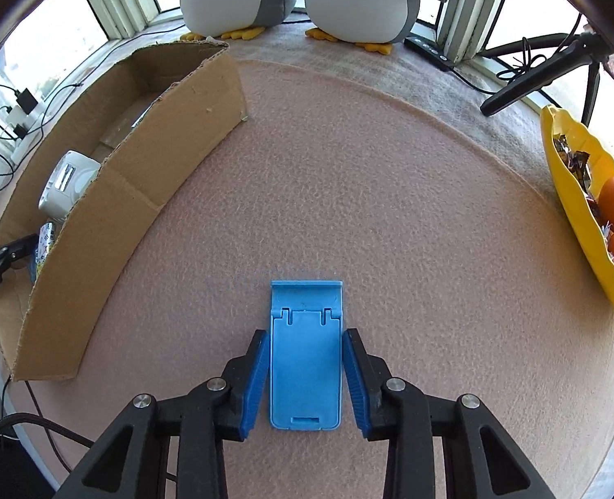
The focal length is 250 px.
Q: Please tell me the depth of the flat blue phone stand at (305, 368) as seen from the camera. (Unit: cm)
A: Roughly 11.1 centimeters
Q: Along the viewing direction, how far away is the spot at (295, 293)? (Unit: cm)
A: Roughly 12.5 centimeters
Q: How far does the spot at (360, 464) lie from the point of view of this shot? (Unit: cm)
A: Roughly 9.9 centimeters
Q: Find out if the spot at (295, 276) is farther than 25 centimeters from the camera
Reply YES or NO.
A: NO
